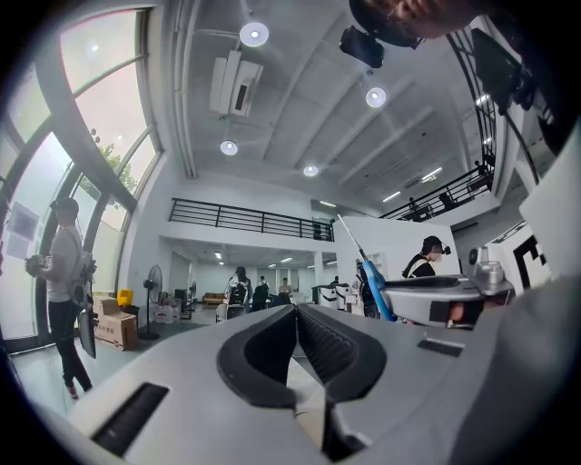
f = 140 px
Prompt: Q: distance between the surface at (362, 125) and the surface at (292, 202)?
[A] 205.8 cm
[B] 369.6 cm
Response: [B] 369.6 cm

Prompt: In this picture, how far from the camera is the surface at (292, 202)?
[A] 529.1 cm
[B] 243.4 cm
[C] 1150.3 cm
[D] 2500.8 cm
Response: [A] 529.1 cm

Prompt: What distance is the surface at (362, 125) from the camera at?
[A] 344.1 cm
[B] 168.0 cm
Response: [A] 344.1 cm

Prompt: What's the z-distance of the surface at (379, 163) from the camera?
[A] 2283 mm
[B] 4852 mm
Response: [B] 4852 mm

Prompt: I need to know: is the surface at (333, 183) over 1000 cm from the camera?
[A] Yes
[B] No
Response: [B] No

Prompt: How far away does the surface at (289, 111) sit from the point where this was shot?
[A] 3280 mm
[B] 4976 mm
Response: [A] 3280 mm

